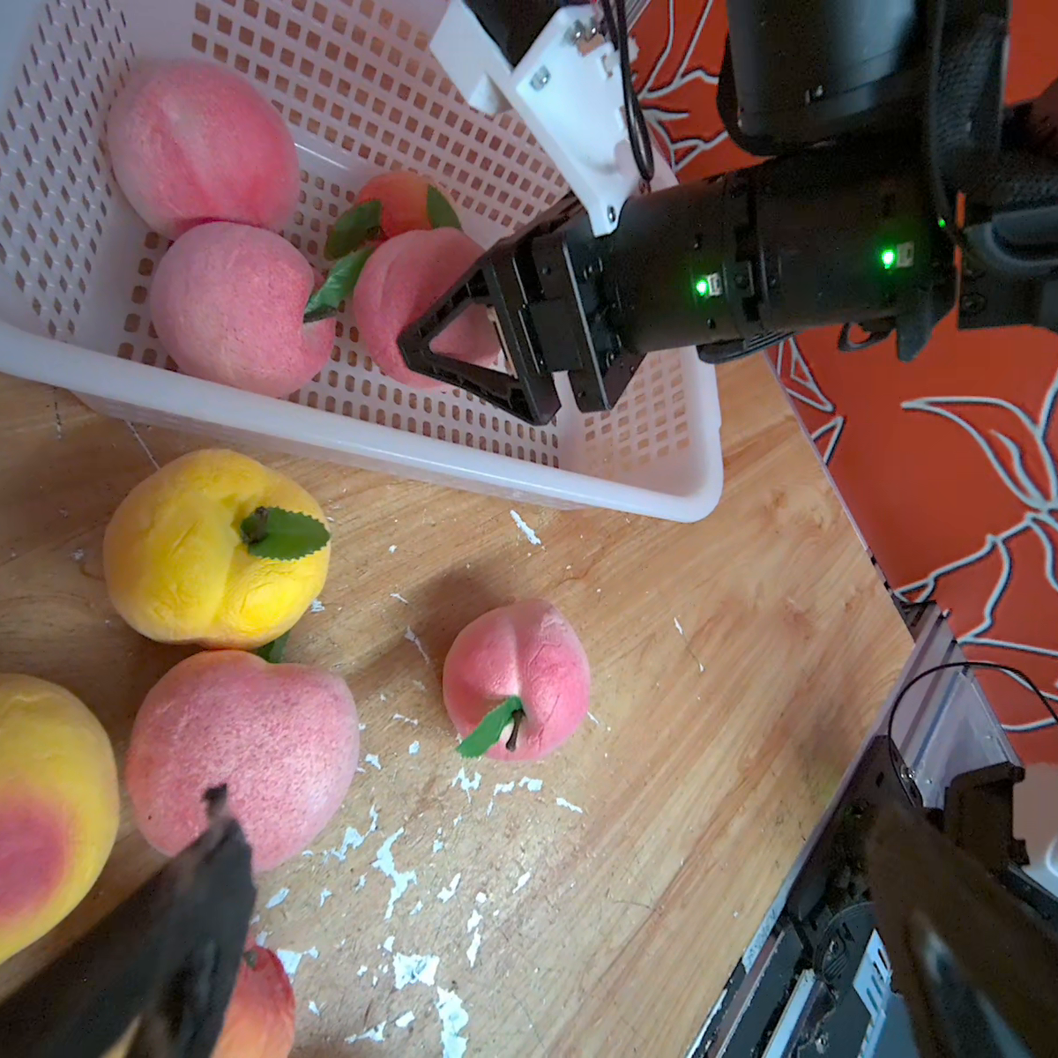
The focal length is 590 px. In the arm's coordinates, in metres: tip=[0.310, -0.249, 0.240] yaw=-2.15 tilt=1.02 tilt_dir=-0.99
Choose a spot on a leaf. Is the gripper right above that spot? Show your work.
Leaf: pixel (501, 718)
Where the gripper would land: (308, 820)
Gap right in the image ≈ 0.081 m
Gap up in the image ≈ 0.039 m
Image right, in the arm's axes = (cos(yaw), sin(yaw)) = (cos(-2.15), sin(-2.15)) = (-0.547, -0.837)
Image up, in the arm's axes = (-sin(yaw), cos(yaw)) = (0.837, -0.547)
Move = gap right × image right + gap up × image up = 0.081 × (-0.547, -0.837) + 0.039 × (0.837, -0.547) = (-0.012, -0.089) m
New position = tip + move = (0.310, -0.249) + (-0.012, -0.089) = (0.298, -0.338) m
Length of the move = √((-0.012)² + (-0.089)²) = 0.090 m
Lined up (within 0.02 m)? 0.090 ≥ 0.02, so no
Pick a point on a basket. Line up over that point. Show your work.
Basket: pixel (18, 248)
Where the gripper would land: (308, 820)
Gap right in the image ≈ -0.131 m
Gap up in the image ≈ 0.177 m
Image right, in the arm's axes = (cos(yaw), sin(yaw)) = (cos(-2.15), sin(-2.15)) = (-0.547, -0.837)
Image up, in the arm's axes = (-sin(yaw), cos(yaw)) = (0.837, -0.547)
Move = gap right × image right + gap up × image up = -0.131 × (-0.547, -0.837) + 0.177 × (0.837, -0.547) = (0.220, 0.013) m
New position = tip + move = (0.310, -0.249) + (0.220, 0.013) = (0.530, -0.236) m
Length of the move = √(0.220² + 0.013²) = 0.220 m
Lined up before the move (within 0.02 m)? 0.220 ≥ 0.02, so no
